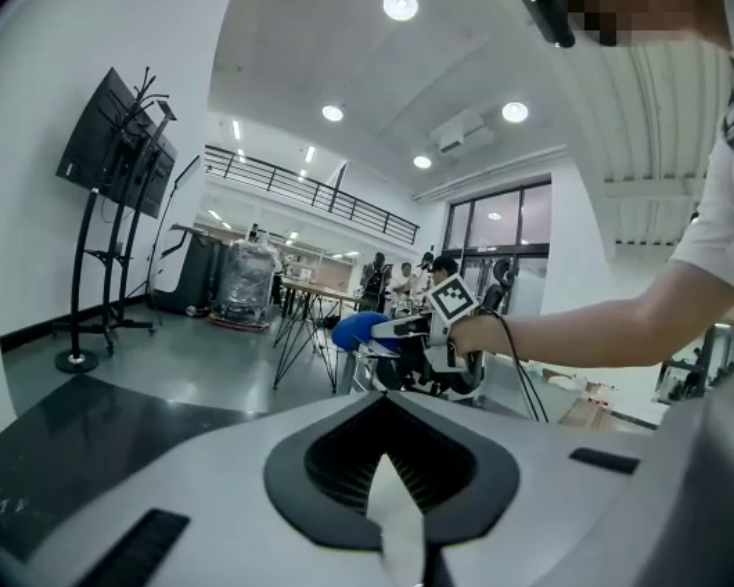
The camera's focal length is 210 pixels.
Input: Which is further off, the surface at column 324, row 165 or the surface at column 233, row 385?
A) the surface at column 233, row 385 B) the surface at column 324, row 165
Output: B) the surface at column 324, row 165
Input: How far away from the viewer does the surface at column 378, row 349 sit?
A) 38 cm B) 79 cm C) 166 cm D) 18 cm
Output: A) 38 cm
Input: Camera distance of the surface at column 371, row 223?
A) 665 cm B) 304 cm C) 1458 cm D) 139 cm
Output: A) 665 cm
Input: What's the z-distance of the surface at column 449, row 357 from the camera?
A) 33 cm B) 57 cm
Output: A) 33 cm
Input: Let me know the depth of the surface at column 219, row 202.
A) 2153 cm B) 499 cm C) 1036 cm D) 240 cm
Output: B) 499 cm
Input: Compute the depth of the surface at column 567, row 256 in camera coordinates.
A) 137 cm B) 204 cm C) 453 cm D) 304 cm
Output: D) 304 cm
